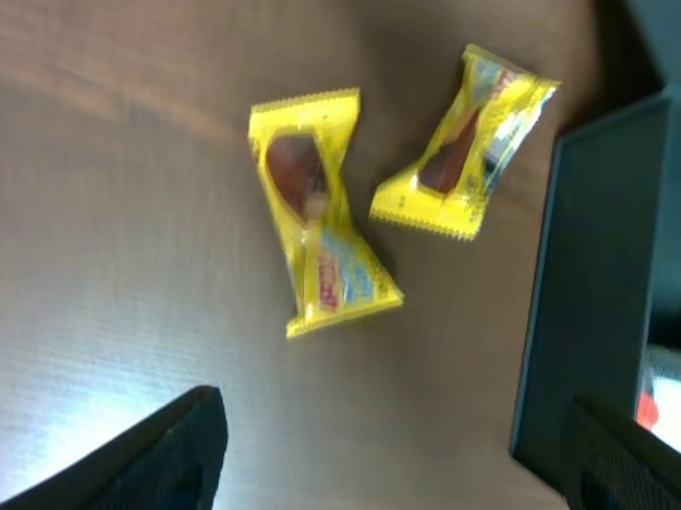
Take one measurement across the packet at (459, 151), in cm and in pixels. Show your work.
Real span ≈ 9.5 cm
Edge pixels: (418, 227), (508, 63)
Apparent span = √((508 − 418)² + (227 − 63)²) = 187 px
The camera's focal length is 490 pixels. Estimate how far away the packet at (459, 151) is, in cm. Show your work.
Distance from the camera = focal length × real span ÷ apparent span = 490 × 9.5 ÷ 187 = 24.9 cm
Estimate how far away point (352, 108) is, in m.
0.221
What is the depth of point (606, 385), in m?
0.209
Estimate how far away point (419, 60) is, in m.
0.265
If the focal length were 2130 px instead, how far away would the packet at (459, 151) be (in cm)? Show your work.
Distance from the camera = focal length × real span ÷ apparent span = 2130 × 9.5 ÷ 187 = 108.2 cm
